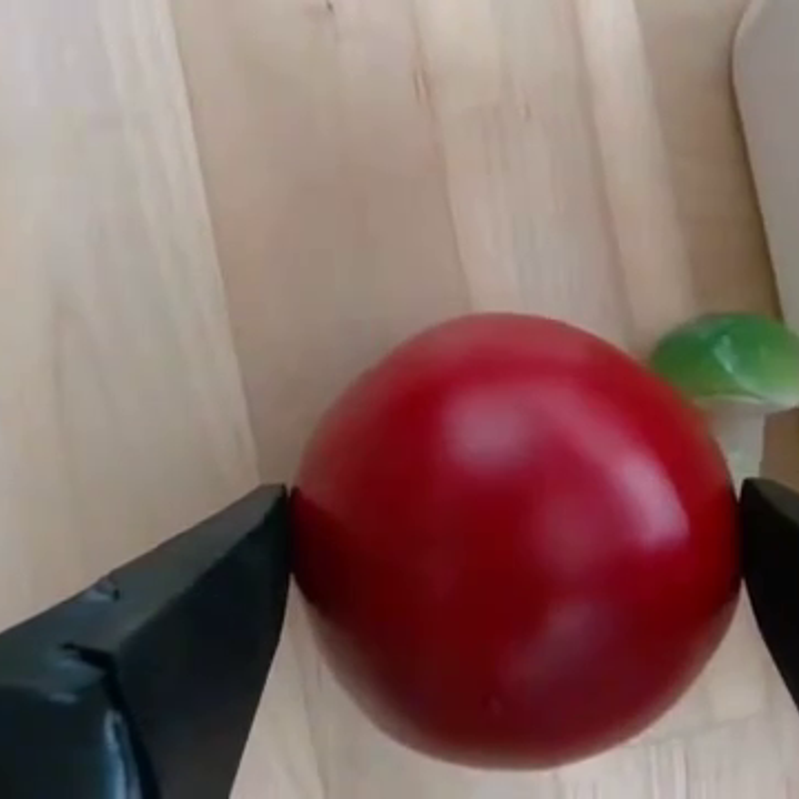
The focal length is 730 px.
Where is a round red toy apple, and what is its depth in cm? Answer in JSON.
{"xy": [507, 533], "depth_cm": 8.6}
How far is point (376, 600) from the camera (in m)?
0.090
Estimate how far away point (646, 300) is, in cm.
14.3
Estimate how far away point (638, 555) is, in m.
0.086
